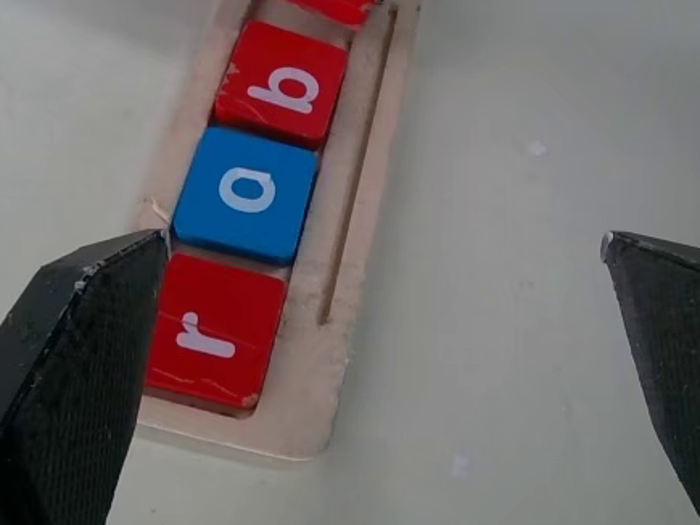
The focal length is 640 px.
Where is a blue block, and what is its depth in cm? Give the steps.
Pixel: (250, 184)
Edges: (187, 180), (306, 212)
Size in the image = sqrt((306 - 187)^2 + (212 - 180)^2) = 123 px
Real size: about 3.1 cm
Distance = focal length * real size / size in the image = 640 * 3.1 / 123 = 16.1 cm
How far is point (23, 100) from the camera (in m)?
0.166
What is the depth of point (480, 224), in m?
0.172
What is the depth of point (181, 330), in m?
0.143
